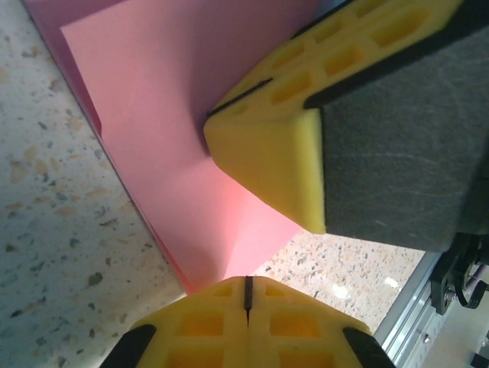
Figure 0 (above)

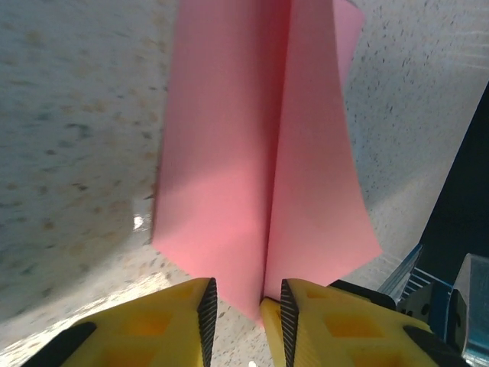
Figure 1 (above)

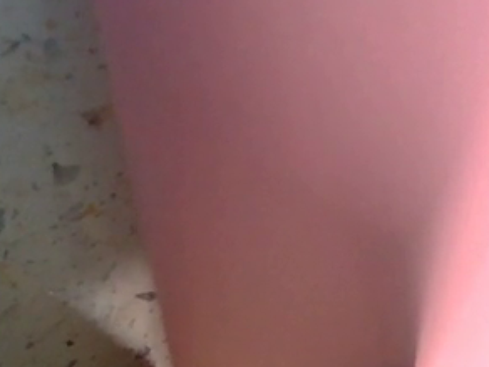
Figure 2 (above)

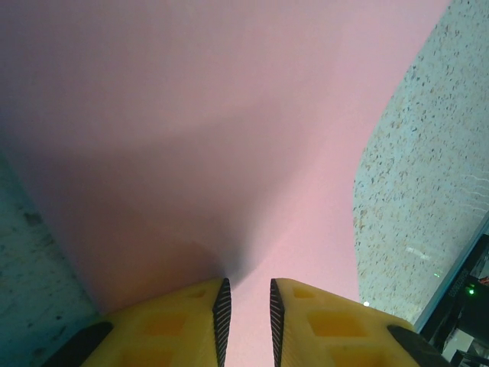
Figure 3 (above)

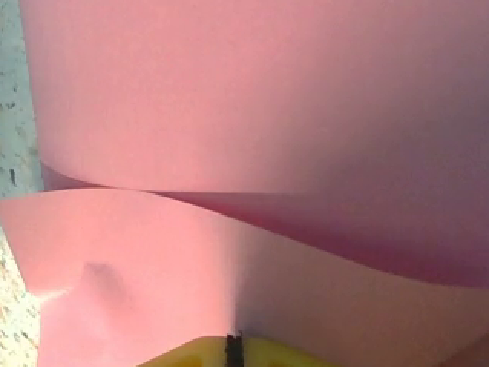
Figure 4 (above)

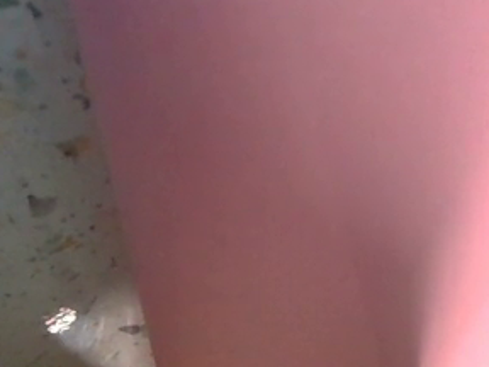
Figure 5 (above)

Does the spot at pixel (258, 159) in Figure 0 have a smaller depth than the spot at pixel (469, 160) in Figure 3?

Yes.

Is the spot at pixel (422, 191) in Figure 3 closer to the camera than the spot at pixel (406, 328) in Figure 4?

No.

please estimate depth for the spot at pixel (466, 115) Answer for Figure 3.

20.4 centimeters.

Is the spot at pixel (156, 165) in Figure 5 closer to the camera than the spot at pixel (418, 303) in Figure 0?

Yes.

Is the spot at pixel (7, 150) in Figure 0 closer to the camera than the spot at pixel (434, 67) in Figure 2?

Yes.

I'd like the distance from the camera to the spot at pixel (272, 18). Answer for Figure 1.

10.4 centimeters.

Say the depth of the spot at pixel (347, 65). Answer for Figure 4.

7.2 centimeters.

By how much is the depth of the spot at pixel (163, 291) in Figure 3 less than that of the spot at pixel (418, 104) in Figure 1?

17.9 centimeters.

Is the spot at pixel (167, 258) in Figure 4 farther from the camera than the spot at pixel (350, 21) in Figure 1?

No.

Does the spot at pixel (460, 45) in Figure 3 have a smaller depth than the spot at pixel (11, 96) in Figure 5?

No.

